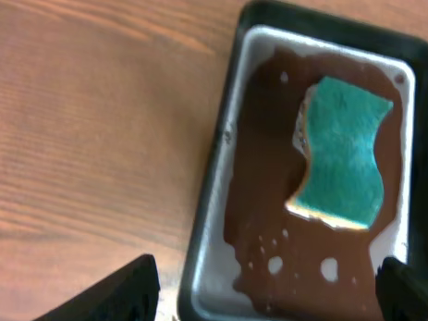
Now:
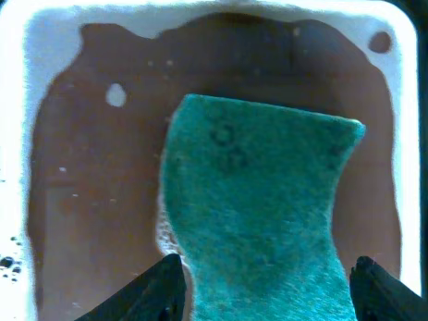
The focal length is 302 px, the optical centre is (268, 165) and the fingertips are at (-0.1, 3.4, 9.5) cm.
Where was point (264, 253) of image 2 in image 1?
[348, 144]
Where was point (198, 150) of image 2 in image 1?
[324, 99]
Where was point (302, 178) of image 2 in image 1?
[366, 119]
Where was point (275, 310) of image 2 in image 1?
[349, 169]
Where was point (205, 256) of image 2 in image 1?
[322, 143]
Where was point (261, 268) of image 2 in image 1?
[346, 150]
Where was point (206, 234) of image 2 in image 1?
[324, 133]
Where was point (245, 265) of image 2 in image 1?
[339, 148]
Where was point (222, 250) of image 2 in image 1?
[330, 140]
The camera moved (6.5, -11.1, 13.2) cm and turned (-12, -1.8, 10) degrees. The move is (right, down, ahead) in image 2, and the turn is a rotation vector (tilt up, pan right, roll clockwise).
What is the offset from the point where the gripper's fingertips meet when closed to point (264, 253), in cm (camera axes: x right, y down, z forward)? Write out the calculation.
Match in image 1: (348, 144)
Lens distortion: small
With the camera's turn undone = (348, 144) rotated by (12, 1.8, -10) degrees = (351, 63)
Shift in y = 63 − 253 = -190 px
Pixels from centre = 63 − 165 = -102 px
Depth = (focal length × move down − pixels from centre × move ahead) ÷ shift = (302 × (-11.1) − (-102) × 13.2) ÷ (-190) = (-3352.2 − (-1346.4)) ÷ (-190) = -2005.8 ÷ (-190) = 10.6 cm
Right of the camera = (x − centre x) × depth ÷ focal length = (264 − 268) × 10.6 ÷ 302 = -0.1 cm
Down from the camera = (y − centre y) × depth ÷ focal length = (253 − 165) × 10.6 ÷ 302 = 3.1 cm
Offset = (right, down, depth) − fingertips = (-0.1, 3.1, 10.6) − (-0.1, 3.4, 9.5) = (0.0, -0.3, 1.1) cm
Between the fingers? maybe
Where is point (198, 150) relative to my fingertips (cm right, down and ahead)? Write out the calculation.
Match in image 1: (324, 99)
Lens distortion: small
With the camera's turn undone = (324, 99) rotated by (12, 1.8, -10) degrees = (319, 17)
Shift in y = 17 − 150 = -133 px
Pixels from centre = 17 − 165 = -148 px
Depth = (focal length × move down − pixels from centre × move ahead) ÷ shift = (302 × (-11.1) − (-148) × 13.2) ÷ (-133) = (-3352.2 − (-1953.6)) ÷ (-133) = -1398.6 ÷ (-133) = 10.5 cm
Right of the camera = (x − centre x) × depth ÷ focal length = (198 − 268) × 10.5 ÷ 302 = -2.4 cm
Down from the camera = (y − centre y) × depth ÷ focal length = (150 − 165) × 10.5 ÷ 302 = -0.5 cm
Offset = (right, down, depth) − fingertips = (-2.4, -0.5, 10.5) − (-0.1, 3.4, 9.5) = (-2.3, -3.9, 1.0) cm
Between the fingers? no
